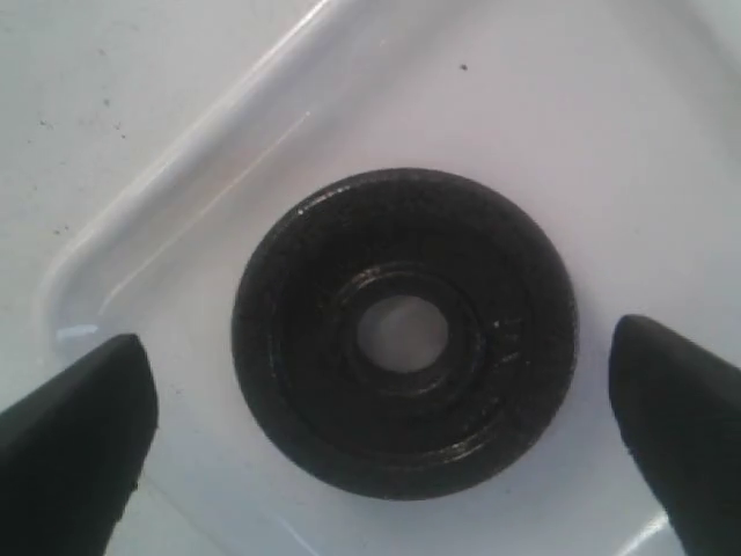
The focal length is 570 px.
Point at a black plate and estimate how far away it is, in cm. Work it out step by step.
Pixel: (291, 383)
Edges: (232, 334), (577, 334)
Size in the image = 577 - 232 = 345 px
Physical size ≈ 8.9 cm
Distance = focal length · physical size / size in the image = 570 · 8.9 / 345 = 14.7 cm
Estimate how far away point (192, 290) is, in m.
0.166
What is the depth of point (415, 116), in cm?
15.7
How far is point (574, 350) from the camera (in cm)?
14.8
